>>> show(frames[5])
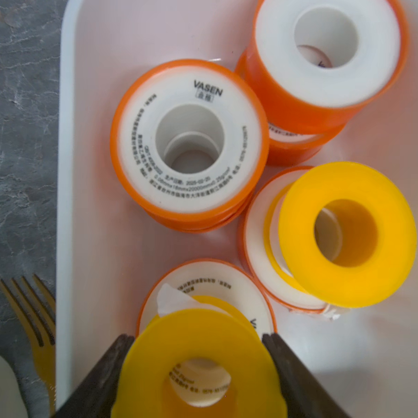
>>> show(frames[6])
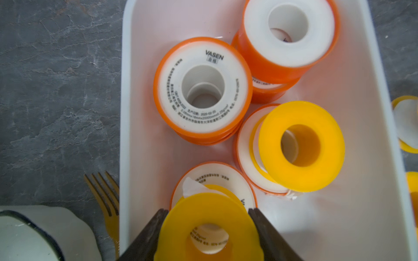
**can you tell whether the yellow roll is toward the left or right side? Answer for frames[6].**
Right

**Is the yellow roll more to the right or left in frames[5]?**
Right

